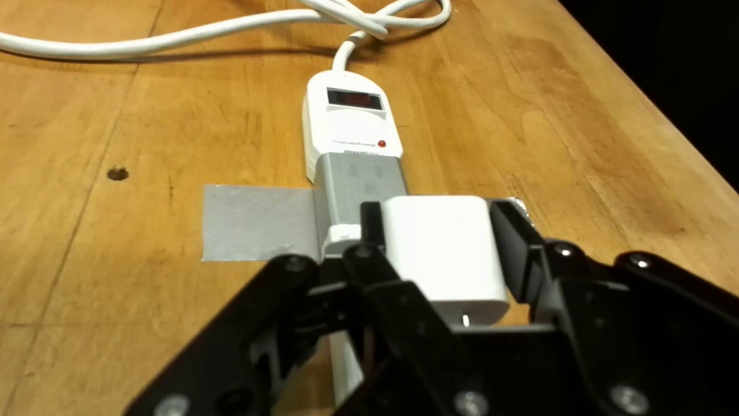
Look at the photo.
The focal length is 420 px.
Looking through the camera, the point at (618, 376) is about 7.1 cm away.
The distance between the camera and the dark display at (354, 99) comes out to 24.0 cm.
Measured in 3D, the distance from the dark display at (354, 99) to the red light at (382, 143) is 3.3 cm.
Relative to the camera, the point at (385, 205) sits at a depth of 15.5 cm.
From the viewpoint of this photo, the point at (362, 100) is 24.1 cm away.
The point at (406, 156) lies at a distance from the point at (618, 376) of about 21.2 cm.
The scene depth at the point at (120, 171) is 20.8 cm.
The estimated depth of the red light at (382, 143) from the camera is 22.8 cm.
